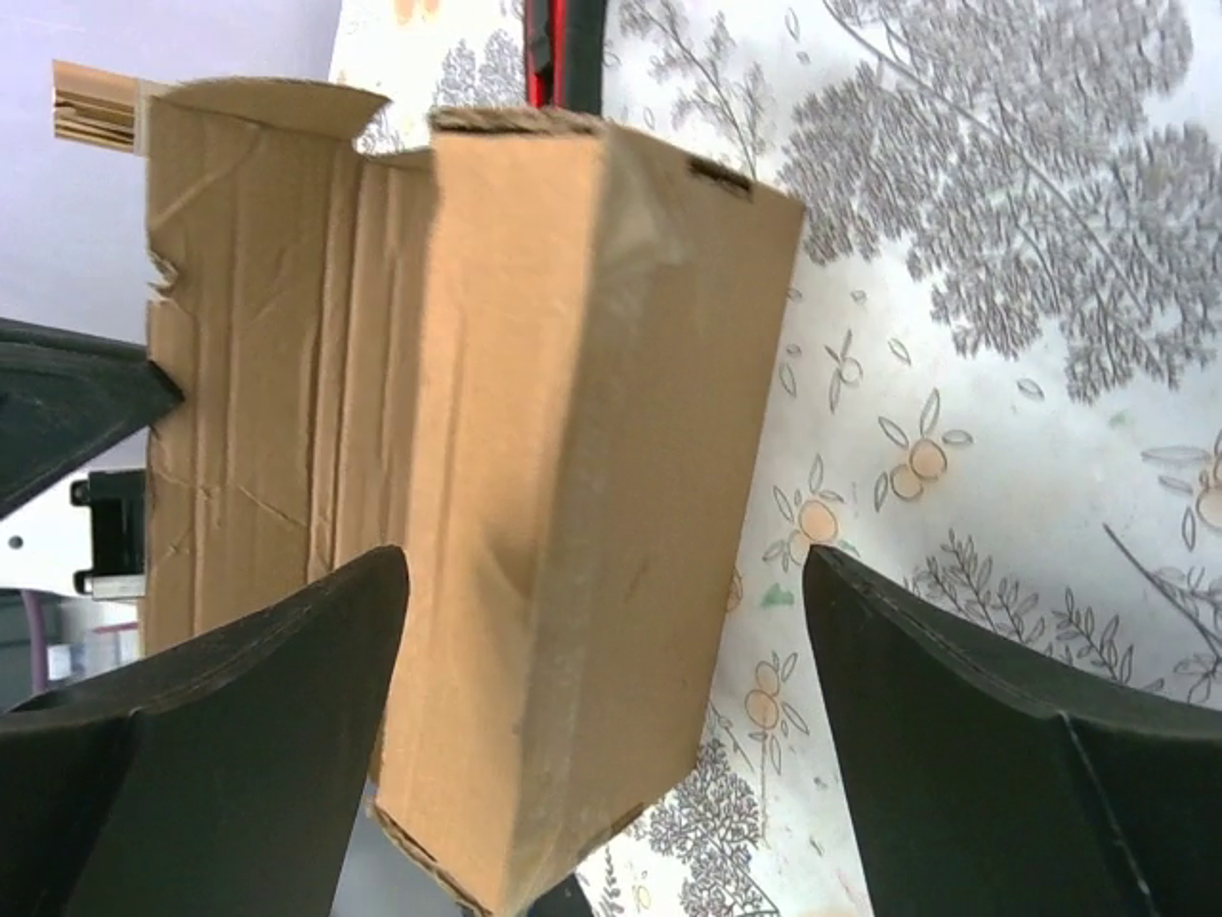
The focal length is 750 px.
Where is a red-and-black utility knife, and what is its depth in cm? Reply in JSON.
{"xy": [566, 29], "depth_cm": 26.9}
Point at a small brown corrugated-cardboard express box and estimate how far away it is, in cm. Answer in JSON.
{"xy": [524, 396], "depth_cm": 15.2}
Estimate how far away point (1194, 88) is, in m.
0.135
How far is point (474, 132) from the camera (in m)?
0.153
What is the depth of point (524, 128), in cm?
14.4
